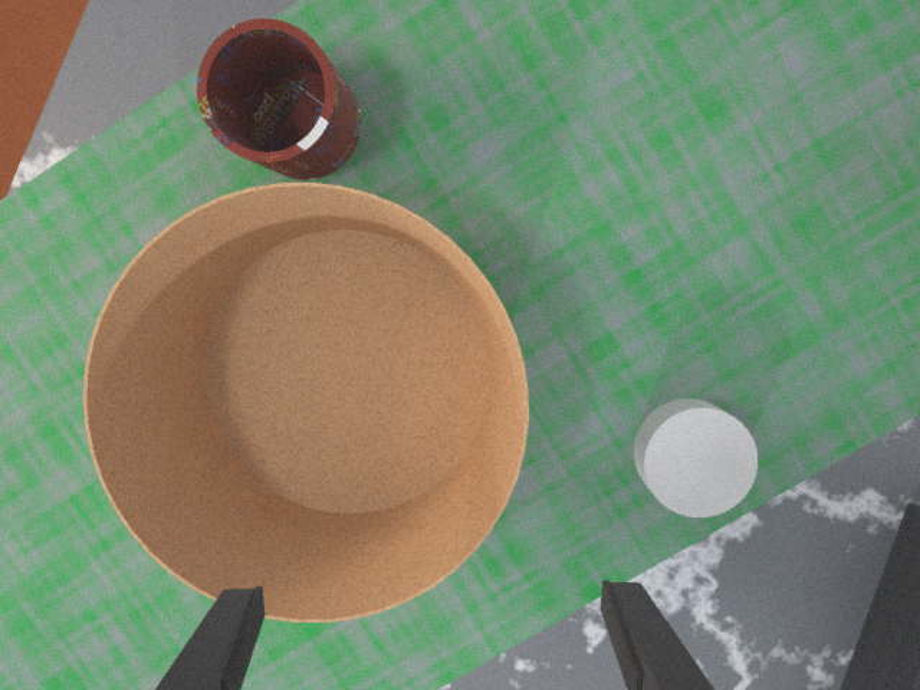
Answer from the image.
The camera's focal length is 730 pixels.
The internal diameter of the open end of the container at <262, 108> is 4 cm.
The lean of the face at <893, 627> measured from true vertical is 0°.
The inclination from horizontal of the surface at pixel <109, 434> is 83°.
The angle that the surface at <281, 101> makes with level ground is 0°.
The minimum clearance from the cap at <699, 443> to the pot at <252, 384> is 6 cm.
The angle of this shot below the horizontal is 83°.
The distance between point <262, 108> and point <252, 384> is 11 cm.
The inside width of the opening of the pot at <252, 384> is 13 cm.
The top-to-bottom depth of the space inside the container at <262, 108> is 5 cm.
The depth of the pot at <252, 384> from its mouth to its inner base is 7 cm.
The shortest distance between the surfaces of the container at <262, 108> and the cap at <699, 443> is 16 cm.
